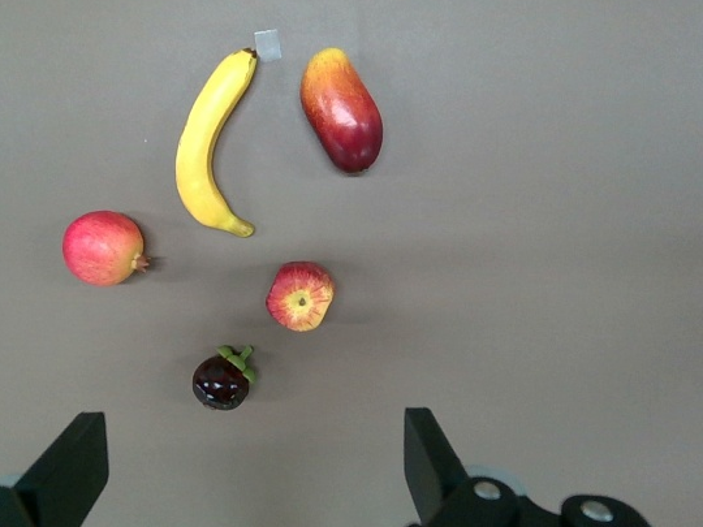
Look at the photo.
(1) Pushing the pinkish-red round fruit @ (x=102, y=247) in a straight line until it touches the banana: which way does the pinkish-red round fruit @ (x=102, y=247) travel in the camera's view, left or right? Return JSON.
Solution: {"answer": "right"}
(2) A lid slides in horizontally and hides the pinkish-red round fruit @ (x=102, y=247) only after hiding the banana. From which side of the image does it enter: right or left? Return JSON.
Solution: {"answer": "right"}
